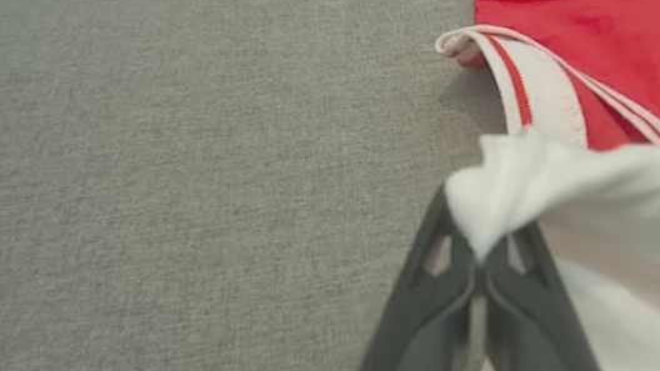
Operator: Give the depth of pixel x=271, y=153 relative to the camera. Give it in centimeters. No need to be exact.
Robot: Looks like 21 cm.
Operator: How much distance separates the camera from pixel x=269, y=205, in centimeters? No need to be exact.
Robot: 19 cm or so.
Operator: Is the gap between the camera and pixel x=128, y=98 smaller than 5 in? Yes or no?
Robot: No.
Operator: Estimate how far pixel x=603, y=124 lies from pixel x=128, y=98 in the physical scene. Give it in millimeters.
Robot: 171 mm
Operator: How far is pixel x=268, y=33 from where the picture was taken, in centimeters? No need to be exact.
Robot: It's 26 cm away.
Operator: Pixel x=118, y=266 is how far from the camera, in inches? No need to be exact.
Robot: Estimated at 7 in.
